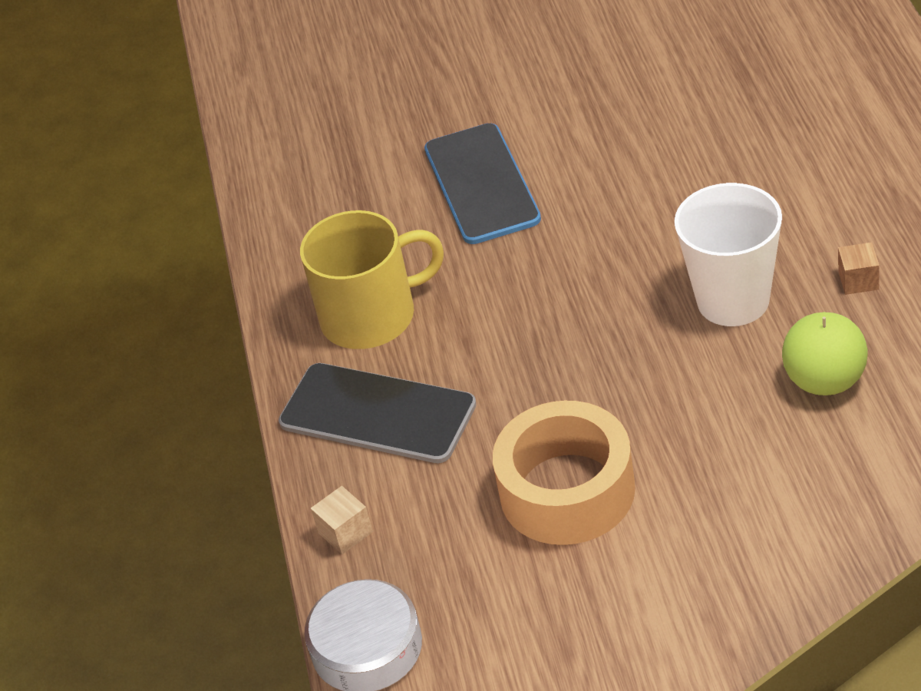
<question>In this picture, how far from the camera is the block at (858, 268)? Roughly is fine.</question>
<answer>From where the picture was taken, the block at (858, 268) is about 1.7 m away.</answer>
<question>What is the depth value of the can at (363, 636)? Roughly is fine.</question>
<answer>The can at (363, 636) is at a depth of 1.5 m.</answer>
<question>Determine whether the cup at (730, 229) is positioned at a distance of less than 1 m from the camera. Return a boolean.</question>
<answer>False</answer>
